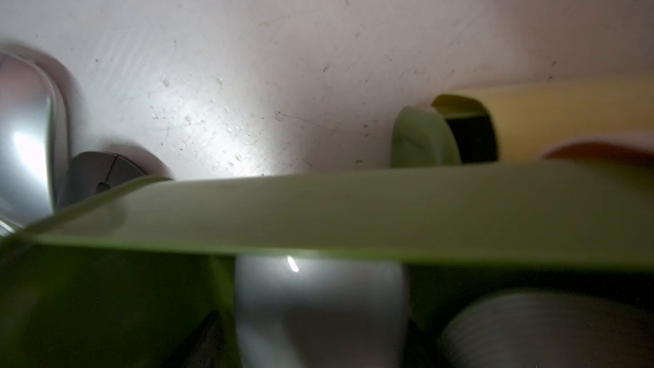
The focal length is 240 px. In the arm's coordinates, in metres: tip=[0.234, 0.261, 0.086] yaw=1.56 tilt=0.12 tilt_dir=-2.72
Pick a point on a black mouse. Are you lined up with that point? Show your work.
Black mouse: at (100, 176)
Going straight down, the gripper lands at: (315, 222)
Gap right in the picture ≈ -0.128 m
Gap up in the picture ≈ 0.035 m
Picture right, in the arm's axes = (cos(yaw), sin(yaw)) = (cos(1.56), sin(1.56)) = (0.011, 1.000)
Picture up, in the arm's axes = (-sin(yaw), cos(yaw)) = (-1.000, 0.011)
Move = gap right × picture right + gap up × picture up = -0.128 × (0.011, 1.000) + 0.035 × (-1.000, 0.011) = (-0.036, -0.128) m
Target = tip + move = (0.234, 0.261) + (-0.036, -0.128) = (0.198, 0.133) m
Distance to move = √((-0.036)² + (-0.128)²) = 0.133 m
Lined up (within 0.02 m)? 0.133 ≥ 0.02, so no
